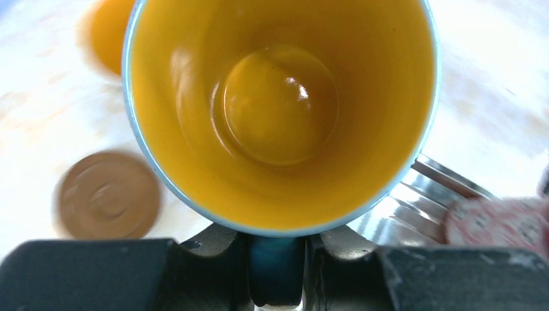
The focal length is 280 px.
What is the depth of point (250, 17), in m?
0.111
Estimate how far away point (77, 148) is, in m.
0.319
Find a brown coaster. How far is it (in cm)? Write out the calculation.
Pixel: (109, 192)
Opposite edges: (58, 196), (159, 193)
Span in the image = √((159 - 58)² + (196 - 193)²) = 101 px
Physical span ≈ 10.7 cm
Depth = focal length × physical span / span in the image = 280 × 10.7 / 101 = 29.7 cm
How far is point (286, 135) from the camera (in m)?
0.133
